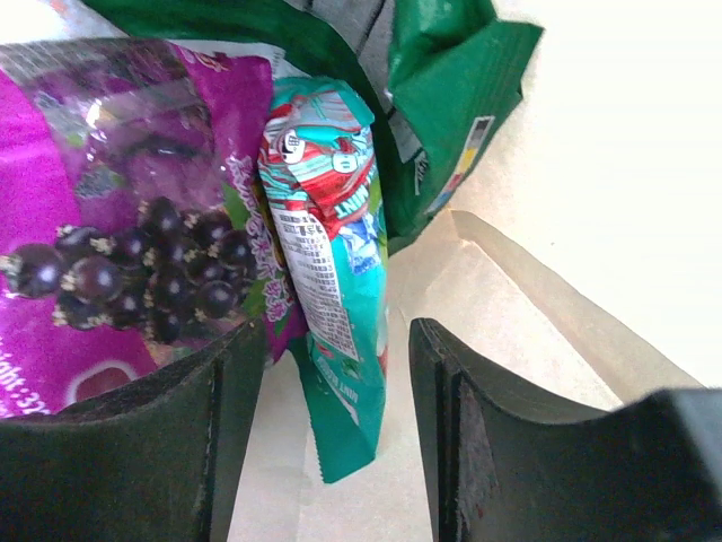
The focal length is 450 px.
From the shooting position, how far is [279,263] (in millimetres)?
178

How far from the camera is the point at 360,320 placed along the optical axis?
0.176 m

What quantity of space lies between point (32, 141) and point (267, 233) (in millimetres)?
78

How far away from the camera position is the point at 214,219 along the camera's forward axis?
0.155 m

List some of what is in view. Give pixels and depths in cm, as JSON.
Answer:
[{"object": "green packet", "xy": [451, 80], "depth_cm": 14.5}, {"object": "purple pouch", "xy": [113, 168], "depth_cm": 12.9}, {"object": "slim teal packet", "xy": [327, 260], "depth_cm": 16.5}]

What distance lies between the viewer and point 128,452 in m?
0.060

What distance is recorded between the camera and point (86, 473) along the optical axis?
0.052 metres

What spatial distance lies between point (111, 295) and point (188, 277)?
26 mm

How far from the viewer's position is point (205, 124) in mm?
149

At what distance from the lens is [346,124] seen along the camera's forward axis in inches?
6.13

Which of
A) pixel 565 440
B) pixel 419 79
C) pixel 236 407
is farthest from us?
pixel 419 79

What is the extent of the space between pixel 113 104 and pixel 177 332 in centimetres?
7.3

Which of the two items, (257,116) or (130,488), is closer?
(130,488)

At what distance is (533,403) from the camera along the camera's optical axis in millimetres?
73

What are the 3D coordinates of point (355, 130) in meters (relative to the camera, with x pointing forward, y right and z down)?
(0.156, -0.002, -0.051)

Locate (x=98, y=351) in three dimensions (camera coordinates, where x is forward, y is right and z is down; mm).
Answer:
(130, -78, 22)

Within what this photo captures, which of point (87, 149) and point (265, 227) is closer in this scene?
point (87, 149)

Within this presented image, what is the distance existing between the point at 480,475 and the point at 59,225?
0.122 meters
